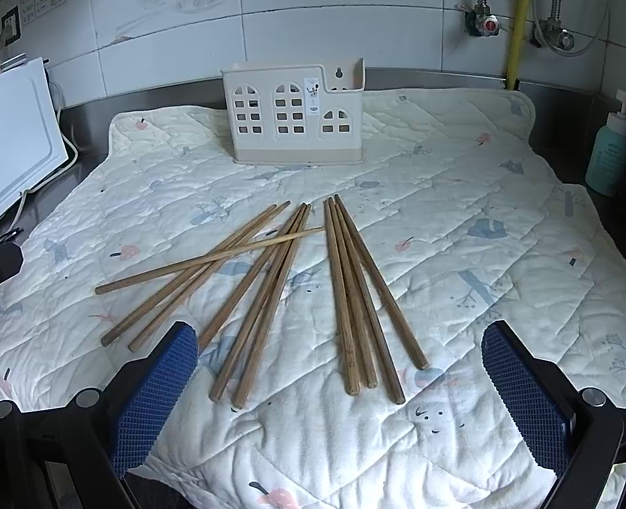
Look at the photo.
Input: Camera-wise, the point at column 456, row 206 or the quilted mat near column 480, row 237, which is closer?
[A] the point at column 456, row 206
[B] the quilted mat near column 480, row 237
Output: B
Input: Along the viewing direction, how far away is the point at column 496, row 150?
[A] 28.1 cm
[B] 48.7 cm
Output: B
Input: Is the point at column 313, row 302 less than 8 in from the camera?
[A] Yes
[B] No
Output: B
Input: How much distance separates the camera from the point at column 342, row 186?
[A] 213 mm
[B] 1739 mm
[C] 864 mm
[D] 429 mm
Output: D
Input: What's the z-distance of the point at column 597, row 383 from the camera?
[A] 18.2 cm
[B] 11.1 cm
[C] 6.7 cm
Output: A
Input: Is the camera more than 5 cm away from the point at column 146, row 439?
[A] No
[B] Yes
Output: B
